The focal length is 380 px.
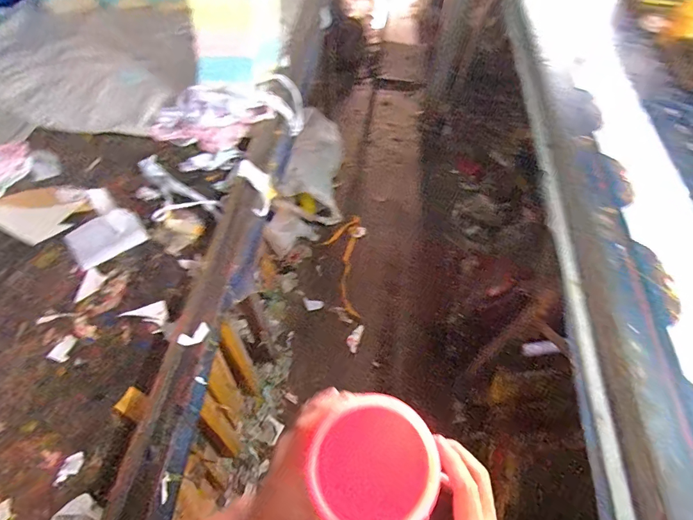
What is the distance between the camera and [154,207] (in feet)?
2.381

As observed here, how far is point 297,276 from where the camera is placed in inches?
67.92

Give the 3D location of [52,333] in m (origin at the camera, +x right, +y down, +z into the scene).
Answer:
(-0.454, 0.114, 0.587)

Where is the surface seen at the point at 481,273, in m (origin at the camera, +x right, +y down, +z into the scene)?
(0.638, 0.062, 1.796)

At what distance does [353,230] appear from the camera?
1.880 m

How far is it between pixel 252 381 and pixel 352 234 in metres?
0.932

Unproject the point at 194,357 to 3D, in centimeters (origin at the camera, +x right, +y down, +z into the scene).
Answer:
(-23.2, 14.8, 58.0)

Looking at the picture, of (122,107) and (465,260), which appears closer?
(122,107)

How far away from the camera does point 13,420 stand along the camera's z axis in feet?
1.704

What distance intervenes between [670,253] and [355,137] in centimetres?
182.5

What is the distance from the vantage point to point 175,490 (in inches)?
23.60

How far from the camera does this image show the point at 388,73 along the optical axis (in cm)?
250.1

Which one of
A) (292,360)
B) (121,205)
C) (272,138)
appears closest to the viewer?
(121,205)

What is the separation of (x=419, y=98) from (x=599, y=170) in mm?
1821

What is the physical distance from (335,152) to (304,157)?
8.52 inches

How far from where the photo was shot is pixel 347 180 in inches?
87.13

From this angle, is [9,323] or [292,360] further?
[292,360]

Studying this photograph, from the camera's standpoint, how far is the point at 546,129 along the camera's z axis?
96.0 cm

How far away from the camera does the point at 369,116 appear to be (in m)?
2.395

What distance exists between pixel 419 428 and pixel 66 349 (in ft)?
1.832

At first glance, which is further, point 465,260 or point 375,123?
point 375,123

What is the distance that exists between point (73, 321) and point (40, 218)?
274mm

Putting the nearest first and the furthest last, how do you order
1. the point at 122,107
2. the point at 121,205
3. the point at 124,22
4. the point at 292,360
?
1. the point at 121,205
2. the point at 122,107
3. the point at 124,22
4. the point at 292,360
